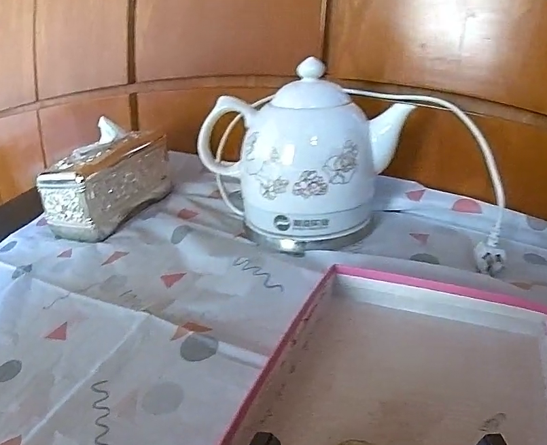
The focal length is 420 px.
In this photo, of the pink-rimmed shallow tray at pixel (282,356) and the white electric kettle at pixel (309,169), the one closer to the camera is the pink-rimmed shallow tray.
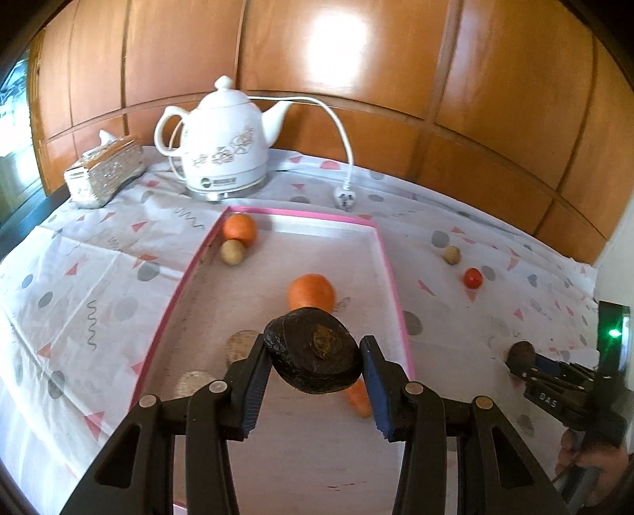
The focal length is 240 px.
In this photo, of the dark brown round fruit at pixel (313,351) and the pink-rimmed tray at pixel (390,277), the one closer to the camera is the dark brown round fruit.
